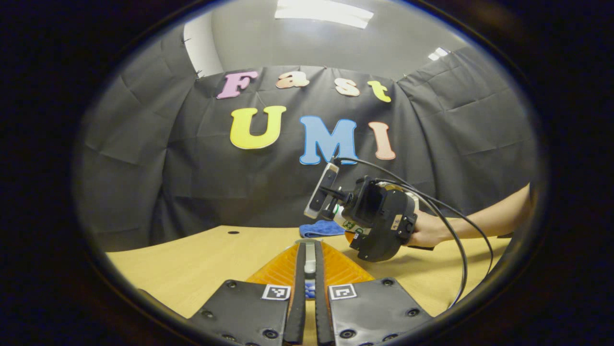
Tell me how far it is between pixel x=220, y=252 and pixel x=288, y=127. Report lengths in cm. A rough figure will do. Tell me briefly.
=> About 79 centimeters apart.
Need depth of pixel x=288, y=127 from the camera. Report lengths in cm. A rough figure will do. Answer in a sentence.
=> Pixel x=288, y=127 sits about 86 centimeters away.
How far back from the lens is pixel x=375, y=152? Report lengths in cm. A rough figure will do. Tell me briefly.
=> Looks like 92 centimeters.
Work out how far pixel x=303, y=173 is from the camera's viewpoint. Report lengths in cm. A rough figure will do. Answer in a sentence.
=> The camera is 84 centimeters from pixel x=303, y=173.
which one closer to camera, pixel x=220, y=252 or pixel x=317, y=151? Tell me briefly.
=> Pixel x=220, y=252, I think.
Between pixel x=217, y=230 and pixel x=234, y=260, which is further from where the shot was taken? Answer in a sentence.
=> Pixel x=217, y=230 lies farther out.
